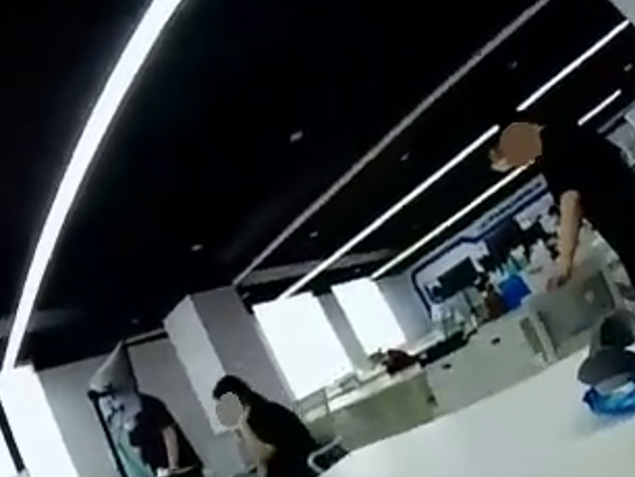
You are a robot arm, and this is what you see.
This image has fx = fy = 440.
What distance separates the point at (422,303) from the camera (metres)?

Around 5.56 m

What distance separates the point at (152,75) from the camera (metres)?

Around 2.29 m

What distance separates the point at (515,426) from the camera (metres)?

Around 0.75 m

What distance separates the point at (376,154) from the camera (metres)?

Around 4.41 m

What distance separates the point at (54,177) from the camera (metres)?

Around 2.43 m

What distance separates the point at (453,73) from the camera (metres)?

Around 3.77 m

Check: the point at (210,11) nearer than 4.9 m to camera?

Yes

